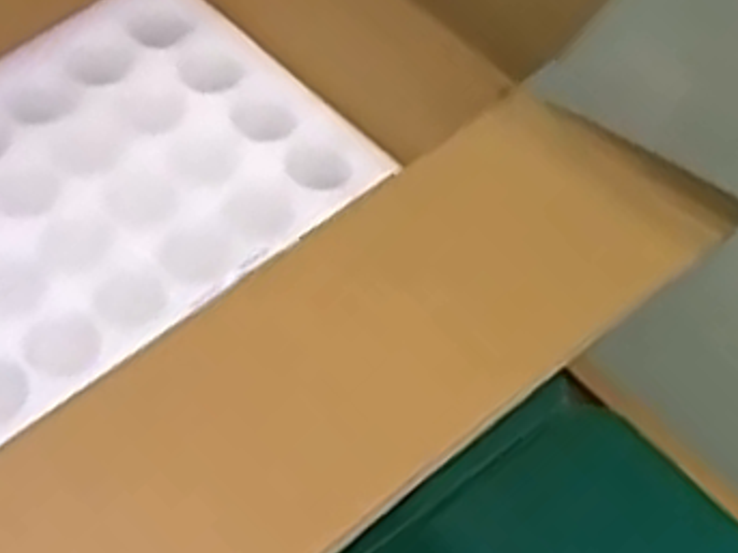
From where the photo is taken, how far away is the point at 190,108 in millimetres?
879

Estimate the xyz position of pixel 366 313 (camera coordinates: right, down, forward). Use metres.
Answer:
(-0.002, 0.016, 0.631)

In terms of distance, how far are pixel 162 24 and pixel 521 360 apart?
1.318ft

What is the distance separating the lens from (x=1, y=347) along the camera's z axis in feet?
2.551

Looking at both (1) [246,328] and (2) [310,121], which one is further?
(2) [310,121]

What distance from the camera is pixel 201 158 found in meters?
0.864

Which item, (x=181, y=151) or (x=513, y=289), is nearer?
(x=513, y=289)

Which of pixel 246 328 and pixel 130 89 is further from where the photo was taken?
pixel 130 89

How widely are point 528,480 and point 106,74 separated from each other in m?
0.360

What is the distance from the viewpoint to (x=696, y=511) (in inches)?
34.55

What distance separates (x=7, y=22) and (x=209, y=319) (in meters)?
0.329

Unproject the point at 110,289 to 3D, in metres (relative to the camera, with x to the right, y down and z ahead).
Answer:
(-0.147, 0.007, 0.810)

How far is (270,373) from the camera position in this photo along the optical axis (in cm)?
60.6

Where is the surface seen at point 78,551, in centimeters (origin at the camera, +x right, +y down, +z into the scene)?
(-11.3, 10.7, 55.2)

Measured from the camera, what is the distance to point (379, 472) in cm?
56.9

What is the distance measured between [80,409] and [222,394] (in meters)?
0.063

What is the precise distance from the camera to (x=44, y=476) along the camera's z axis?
1.898ft

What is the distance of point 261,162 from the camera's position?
86.7cm

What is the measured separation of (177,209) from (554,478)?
27.9cm

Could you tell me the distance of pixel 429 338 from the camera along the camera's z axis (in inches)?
24.26

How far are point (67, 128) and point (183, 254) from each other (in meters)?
0.114
